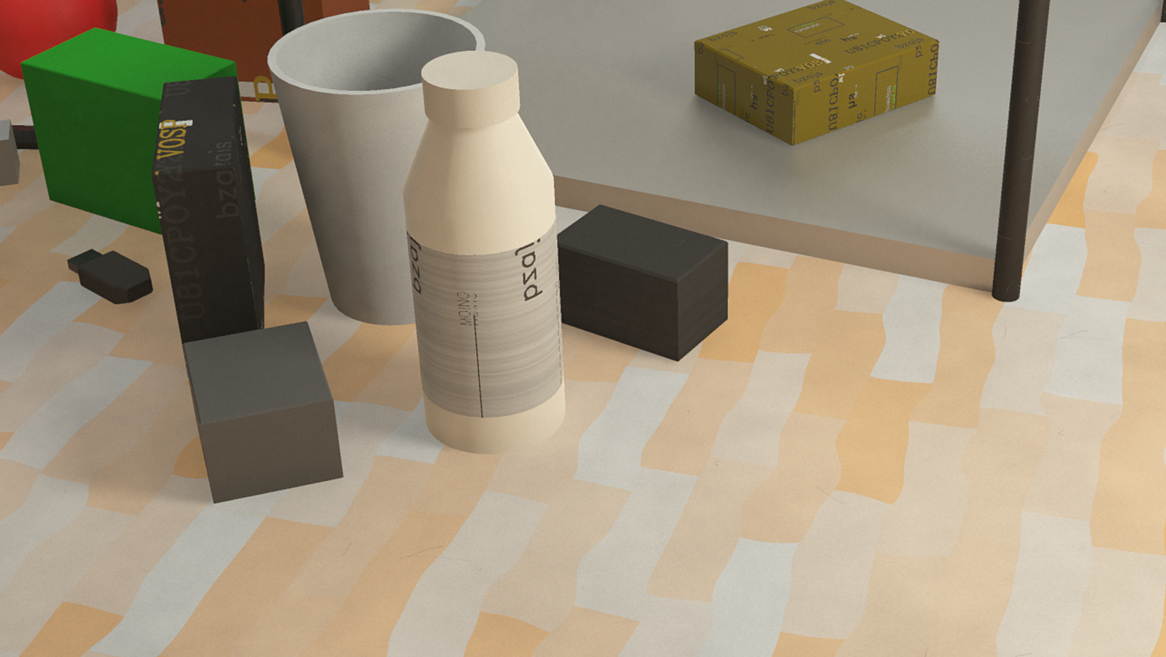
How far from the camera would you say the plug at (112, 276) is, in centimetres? roughly 70.5cm
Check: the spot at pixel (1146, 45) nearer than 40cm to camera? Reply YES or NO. NO
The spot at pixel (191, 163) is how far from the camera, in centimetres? roughly 61.9cm
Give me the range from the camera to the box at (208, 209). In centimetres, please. roughly 62.4cm
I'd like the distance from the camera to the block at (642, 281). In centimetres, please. roughly 64.6cm
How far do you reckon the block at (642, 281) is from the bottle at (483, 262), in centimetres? roughly 9.1cm
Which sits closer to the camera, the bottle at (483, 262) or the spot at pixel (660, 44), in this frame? the bottle at (483, 262)
